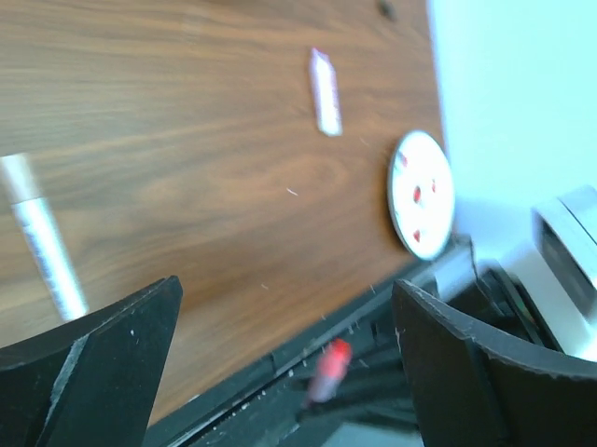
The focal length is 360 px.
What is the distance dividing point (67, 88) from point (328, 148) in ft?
0.945

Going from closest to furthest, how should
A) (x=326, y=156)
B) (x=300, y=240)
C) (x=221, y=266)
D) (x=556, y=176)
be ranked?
(x=221, y=266) < (x=300, y=240) < (x=326, y=156) < (x=556, y=176)

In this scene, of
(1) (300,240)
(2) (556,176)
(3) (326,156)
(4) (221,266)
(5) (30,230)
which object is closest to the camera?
(5) (30,230)

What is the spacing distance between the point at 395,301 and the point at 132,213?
234 mm

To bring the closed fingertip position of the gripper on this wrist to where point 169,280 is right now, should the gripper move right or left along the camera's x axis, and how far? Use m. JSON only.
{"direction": "left", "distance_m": 0.043}

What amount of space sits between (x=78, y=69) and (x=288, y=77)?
0.218 metres

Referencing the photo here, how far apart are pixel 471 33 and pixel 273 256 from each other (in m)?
0.623

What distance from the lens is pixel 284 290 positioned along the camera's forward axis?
411 mm

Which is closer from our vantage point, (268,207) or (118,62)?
(118,62)

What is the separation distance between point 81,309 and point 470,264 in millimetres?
751

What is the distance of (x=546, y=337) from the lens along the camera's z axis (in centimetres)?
16.1

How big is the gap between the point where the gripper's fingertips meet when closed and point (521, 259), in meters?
0.121

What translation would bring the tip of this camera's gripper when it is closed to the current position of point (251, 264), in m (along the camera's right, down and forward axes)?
(-0.047, 0.015, 0.228)

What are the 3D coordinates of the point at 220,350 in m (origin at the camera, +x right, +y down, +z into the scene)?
(-0.081, 0.120, 0.351)

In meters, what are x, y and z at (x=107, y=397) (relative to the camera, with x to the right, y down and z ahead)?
(-0.051, 0.044, 0.093)

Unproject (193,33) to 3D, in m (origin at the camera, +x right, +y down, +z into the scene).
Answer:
(-0.102, -0.177, 0.331)

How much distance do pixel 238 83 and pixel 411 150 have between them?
1.098ft

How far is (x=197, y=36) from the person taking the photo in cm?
33.3

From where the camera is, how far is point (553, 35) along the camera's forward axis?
61.4 cm

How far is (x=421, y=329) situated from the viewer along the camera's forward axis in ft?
0.365

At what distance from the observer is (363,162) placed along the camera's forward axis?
20.40 inches

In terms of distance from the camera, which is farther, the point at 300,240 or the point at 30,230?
the point at 300,240

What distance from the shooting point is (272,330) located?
0.398m

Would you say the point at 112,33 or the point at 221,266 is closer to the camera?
the point at 112,33

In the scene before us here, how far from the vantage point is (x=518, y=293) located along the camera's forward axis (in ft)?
0.573

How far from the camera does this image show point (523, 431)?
0.061 meters

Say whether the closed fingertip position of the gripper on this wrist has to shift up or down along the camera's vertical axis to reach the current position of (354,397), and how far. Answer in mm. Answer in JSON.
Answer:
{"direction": "down", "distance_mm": 65}
